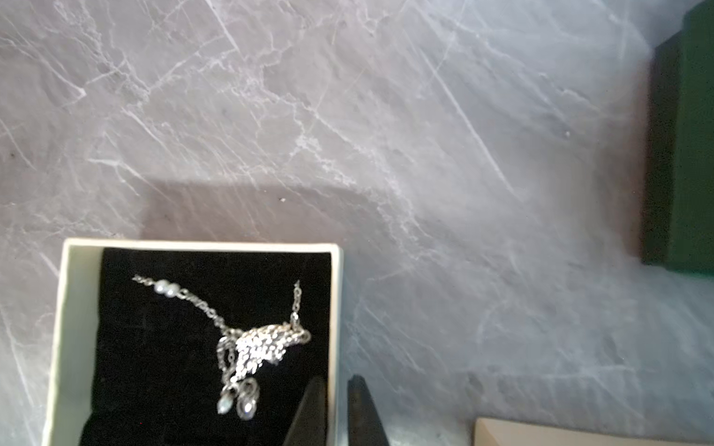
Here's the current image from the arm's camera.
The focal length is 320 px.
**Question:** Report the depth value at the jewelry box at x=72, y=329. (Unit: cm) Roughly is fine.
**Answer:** It's about 10 centimeters away.

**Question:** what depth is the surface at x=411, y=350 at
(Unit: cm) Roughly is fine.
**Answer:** The depth is 12 centimeters.

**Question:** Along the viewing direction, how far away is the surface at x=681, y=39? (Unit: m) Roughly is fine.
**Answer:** Depth: 0.12 meters.

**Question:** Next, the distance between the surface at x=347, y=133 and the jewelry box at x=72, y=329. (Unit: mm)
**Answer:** 115 millimeters or so.

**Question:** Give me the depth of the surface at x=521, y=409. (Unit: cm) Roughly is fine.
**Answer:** 12 centimeters.

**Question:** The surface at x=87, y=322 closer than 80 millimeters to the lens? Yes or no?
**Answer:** No

